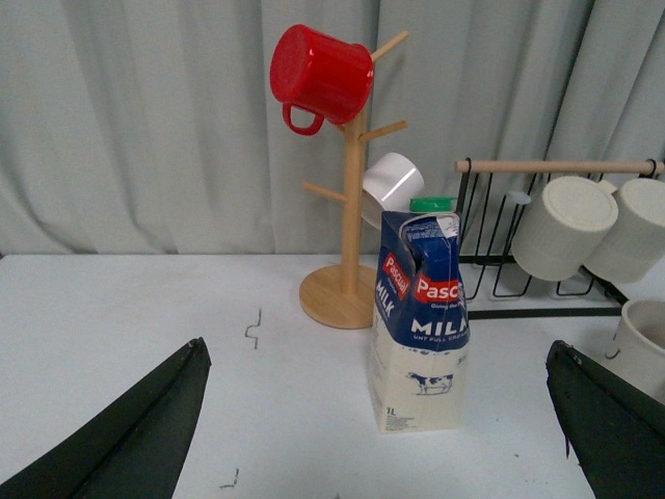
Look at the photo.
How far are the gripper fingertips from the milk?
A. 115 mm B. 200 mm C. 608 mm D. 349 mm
B

